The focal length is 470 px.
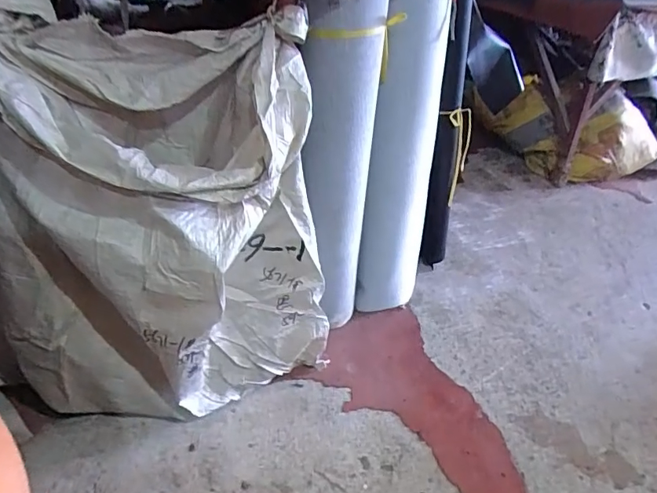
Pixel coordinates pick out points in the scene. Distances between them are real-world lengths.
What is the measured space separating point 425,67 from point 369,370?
2.686ft

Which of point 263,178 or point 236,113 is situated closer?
point 263,178

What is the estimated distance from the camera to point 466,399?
4.231 ft

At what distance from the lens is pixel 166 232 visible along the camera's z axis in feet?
2.902

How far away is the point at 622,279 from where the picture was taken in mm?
1805

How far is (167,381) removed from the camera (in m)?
1.103

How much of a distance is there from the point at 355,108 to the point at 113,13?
2010 millimetres

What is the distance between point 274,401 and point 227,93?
777 mm

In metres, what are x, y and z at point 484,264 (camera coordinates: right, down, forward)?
(0.607, 0.068, 1.819)

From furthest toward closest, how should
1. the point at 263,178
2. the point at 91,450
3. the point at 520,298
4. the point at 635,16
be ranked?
the point at 635,16 > the point at 520,298 > the point at 91,450 > the point at 263,178

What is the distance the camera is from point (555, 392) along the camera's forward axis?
1.311 meters

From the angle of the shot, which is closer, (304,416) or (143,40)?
(143,40)

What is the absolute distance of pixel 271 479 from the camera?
1099 mm

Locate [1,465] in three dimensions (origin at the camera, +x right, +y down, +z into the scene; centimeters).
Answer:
(-20.4, 13.6, 31.4)

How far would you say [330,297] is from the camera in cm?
139.5

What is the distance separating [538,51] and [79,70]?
242.5cm

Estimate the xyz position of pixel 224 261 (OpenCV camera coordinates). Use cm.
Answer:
(-19.2, 2.8, 90.0)

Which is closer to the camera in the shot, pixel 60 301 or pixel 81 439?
pixel 60 301

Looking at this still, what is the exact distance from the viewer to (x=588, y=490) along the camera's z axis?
1.098 m

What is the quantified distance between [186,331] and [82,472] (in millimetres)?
472

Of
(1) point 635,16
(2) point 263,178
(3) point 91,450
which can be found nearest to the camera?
(2) point 263,178

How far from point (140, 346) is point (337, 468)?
525 millimetres

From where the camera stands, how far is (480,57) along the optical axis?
154.6 cm
